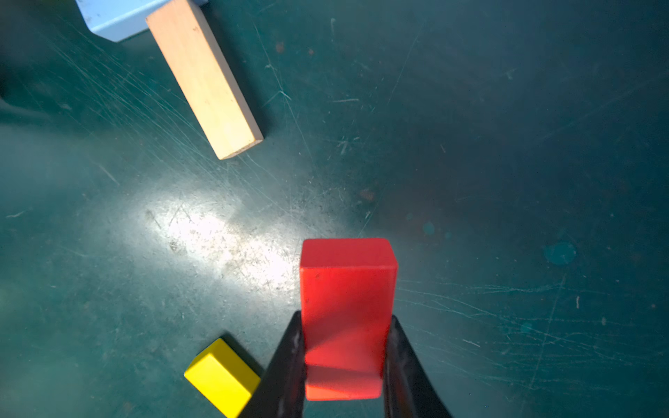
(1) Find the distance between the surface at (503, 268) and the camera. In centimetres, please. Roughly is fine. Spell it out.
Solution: fifteen centimetres
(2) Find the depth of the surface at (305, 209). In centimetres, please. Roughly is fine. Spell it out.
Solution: fifteen centimetres
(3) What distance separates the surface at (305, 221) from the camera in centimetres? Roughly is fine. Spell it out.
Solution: fifteen centimetres
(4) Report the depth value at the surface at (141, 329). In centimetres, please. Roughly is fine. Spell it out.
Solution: seventeen centimetres
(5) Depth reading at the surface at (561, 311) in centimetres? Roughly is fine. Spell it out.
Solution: sixteen centimetres
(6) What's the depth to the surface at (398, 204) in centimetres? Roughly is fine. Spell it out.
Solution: fifteen centimetres
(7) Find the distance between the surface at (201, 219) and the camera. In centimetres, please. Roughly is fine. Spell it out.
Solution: sixteen centimetres
